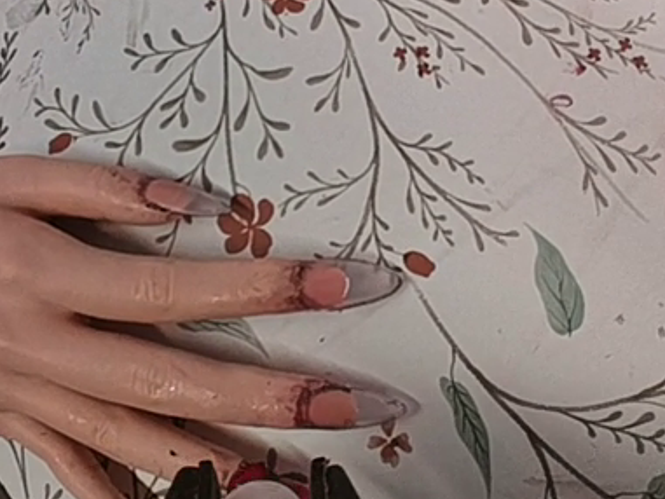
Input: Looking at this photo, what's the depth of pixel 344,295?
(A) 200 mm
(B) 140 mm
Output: B
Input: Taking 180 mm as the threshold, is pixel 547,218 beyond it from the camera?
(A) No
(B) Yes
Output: A
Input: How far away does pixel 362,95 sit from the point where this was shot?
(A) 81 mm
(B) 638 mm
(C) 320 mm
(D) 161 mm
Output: D
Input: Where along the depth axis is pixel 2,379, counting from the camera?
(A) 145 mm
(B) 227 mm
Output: A
